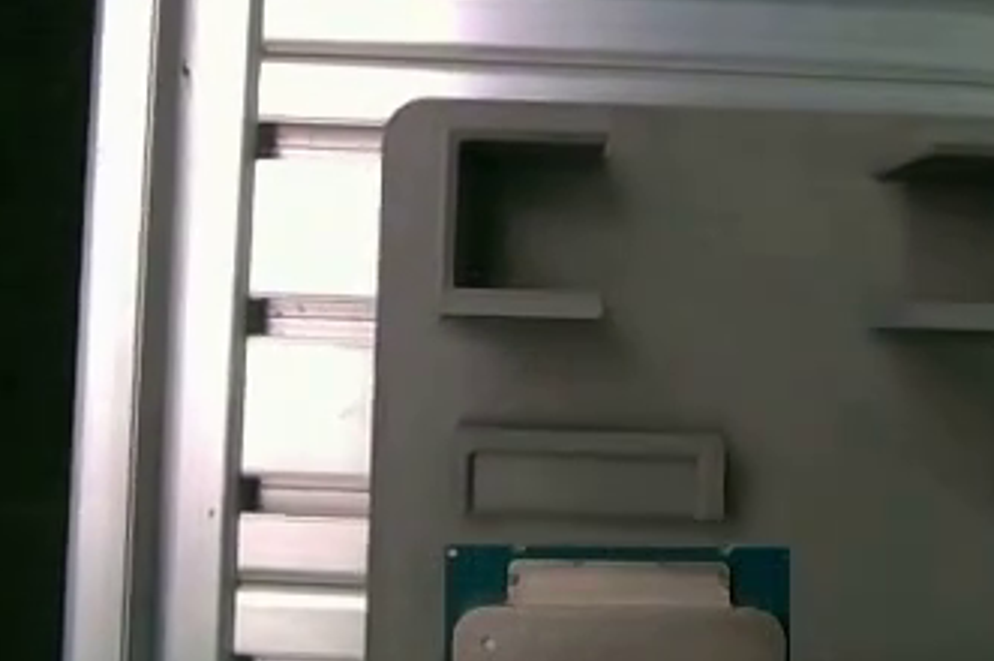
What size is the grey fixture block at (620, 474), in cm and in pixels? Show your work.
Physical span ≈ 5.5 cm
Edge pixels: (457, 470), (721, 478)
Apparent span = √((721 − 457)² + (478 − 470)²) = 264 px
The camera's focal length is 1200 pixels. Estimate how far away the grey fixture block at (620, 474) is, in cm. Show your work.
Distance = focal length × physical span ÷ apparent span = 1200 × 5.5 ÷ 264 = 25.0 cm
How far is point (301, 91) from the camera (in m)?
0.27
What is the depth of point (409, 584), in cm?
26.0
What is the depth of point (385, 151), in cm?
26.4
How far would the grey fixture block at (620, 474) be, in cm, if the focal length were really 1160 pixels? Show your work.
Distance = focal length × physical span ÷ apparent span = 1160 × 5.5 ÷ 264 = 24.2 cm
